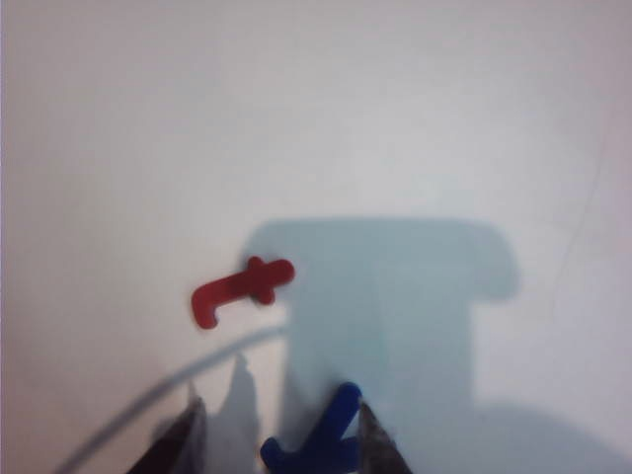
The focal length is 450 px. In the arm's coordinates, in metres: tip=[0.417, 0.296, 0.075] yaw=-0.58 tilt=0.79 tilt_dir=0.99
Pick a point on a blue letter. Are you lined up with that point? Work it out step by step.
Blue letter: pixel (313, 439)
Going straight down, the gripper lands at: (291, 393)
Gap right in the picture ≈ 0.007 m
Gap up in the picture ≈ -0.012 m
Picture right, in the arm's axes = (cos(yaw), sin(yaw)) = (cos(-0.58), sin(-0.58)) = (0.836, -0.548)
Picture up, in the arm's axes = (-sin(yaw), cos(yaw)) = (0.548, 0.836)
Move = gap right × picture right + gap up × picture up = 0.007 × (0.836, -0.548) + (-0.012) × (0.548, 0.836) = (-0.001, -0.014) m
Target = tip + move = (0.417, 0.296) + (-0.001, -0.014) = (0.416, 0.282) m
Length of the move = √((-0.001)² + (-0.014)²) = 0.014 m
Lined up (within 0.02 m)? 0.014 < 0.02, so yes
